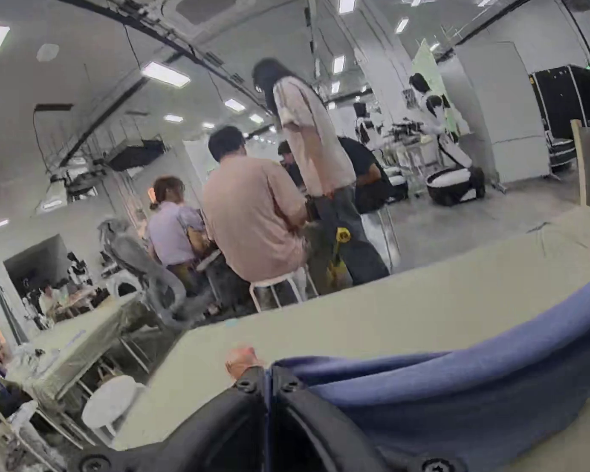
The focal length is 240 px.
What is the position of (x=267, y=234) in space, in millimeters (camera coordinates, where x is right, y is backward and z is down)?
(-133, -1173, -10)

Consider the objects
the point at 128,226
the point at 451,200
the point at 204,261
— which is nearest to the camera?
the point at 128,226

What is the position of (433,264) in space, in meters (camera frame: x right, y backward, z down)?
(0.484, -0.760, 0.085)

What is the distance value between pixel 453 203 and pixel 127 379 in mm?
3175

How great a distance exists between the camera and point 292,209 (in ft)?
3.896

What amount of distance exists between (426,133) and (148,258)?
275.3 cm

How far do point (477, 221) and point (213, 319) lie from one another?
2447 millimetres

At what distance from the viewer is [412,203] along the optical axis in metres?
3.084

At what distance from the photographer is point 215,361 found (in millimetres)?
672

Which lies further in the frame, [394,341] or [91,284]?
[91,284]

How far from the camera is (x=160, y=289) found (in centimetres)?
127.0

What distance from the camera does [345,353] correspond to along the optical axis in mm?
542

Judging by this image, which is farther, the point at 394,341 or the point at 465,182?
the point at 465,182

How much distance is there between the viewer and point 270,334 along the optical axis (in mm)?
726

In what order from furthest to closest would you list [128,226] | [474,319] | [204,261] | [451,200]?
[451,200] > [204,261] > [128,226] > [474,319]

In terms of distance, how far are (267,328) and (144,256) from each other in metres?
0.842

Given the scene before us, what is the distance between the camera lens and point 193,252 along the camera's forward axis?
55.00 inches

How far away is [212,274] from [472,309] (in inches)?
51.96

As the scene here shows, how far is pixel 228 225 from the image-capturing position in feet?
3.832

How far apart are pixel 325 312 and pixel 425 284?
32.9 cm

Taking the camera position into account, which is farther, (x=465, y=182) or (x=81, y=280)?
(x=81, y=280)

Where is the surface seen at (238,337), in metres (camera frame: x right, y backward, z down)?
(-0.193, -0.770, 0.349)

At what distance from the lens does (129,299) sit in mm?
1525
